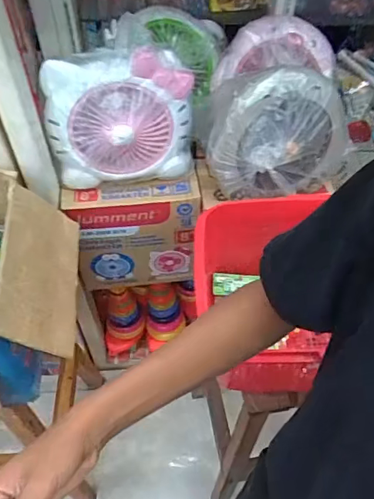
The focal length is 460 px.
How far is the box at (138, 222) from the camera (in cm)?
100.2
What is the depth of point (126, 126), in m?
0.79
